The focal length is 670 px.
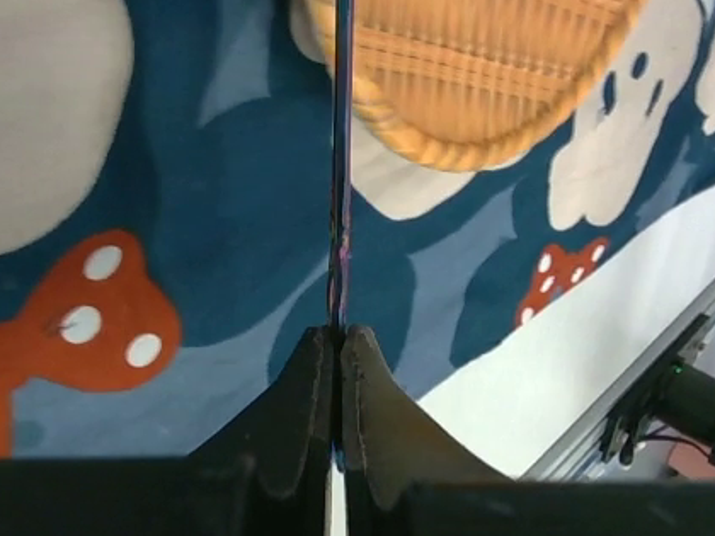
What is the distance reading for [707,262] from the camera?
0.62 m

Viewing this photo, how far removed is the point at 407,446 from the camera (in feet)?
0.27

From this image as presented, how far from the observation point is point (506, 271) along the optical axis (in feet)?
1.00

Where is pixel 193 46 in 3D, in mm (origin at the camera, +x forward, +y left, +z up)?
(139, 35, 47)

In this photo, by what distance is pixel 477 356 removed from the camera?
322 mm

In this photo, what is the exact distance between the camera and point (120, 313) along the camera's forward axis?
6.21 inches

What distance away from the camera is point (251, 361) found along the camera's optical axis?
0.660ft

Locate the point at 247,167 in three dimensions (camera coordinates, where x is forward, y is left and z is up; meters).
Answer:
(0.165, 0.028, 0.025)

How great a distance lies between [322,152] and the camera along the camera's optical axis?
183mm

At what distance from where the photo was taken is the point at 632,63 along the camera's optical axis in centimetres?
30.7

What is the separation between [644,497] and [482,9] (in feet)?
0.60

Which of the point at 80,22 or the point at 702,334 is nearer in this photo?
the point at 80,22

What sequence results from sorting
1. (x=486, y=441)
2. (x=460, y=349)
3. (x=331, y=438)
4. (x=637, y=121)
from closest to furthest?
(x=331, y=438)
(x=460, y=349)
(x=637, y=121)
(x=486, y=441)

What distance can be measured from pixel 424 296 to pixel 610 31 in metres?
0.12

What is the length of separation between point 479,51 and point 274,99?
7.1 cm

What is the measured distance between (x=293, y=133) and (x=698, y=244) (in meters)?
0.50

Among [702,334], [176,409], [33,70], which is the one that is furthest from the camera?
[702,334]

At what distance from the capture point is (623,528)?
0.03m

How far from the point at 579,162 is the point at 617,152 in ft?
0.13

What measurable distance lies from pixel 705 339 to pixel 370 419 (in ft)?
2.54

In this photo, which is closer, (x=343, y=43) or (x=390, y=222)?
(x=343, y=43)

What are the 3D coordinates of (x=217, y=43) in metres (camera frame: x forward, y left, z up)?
(0.143, 0.031, 0.049)

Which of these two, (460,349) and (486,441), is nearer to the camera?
(460,349)
